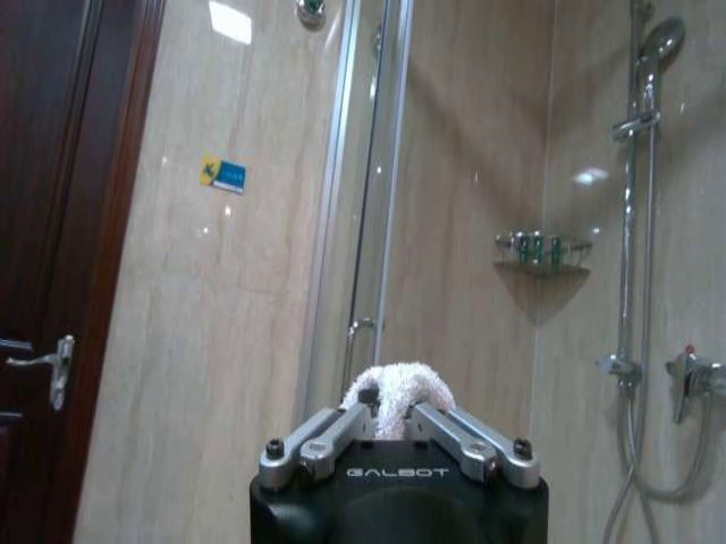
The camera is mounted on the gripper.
Tell me the distance between the camera and the spot at pixel (123,349).
a) 708 centimeters
b) 359 centimeters
c) 182 centimeters
d) 92 centimeters
d
Who's closer to the camera, the spot at pixel (525,298) or the spot at pixel (250,391)?
a) the spot at pixel (250,391)
b) the spot at pixel (525,298)
a
If I'm looking through this camera, how far away is the spot at pixel (680,390)?
a) 87 centimeters
b) 59 centimeters
a
